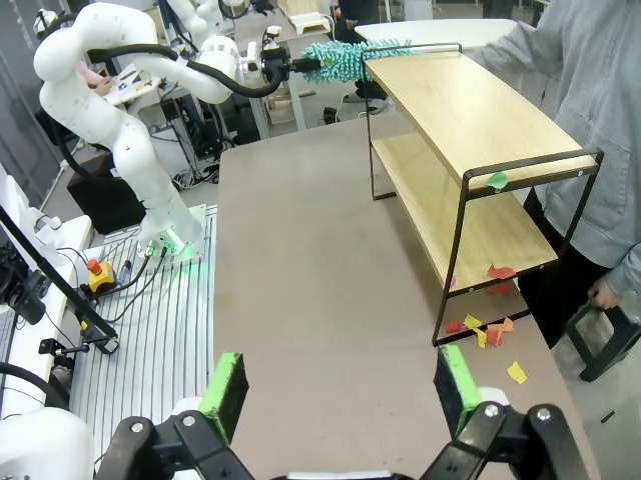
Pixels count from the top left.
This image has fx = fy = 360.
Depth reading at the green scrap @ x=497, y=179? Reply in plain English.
33.3 cm or so.
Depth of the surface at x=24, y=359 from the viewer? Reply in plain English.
I'd say 72.0 cm.
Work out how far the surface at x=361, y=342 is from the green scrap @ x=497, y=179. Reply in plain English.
Around 38.5 cm.
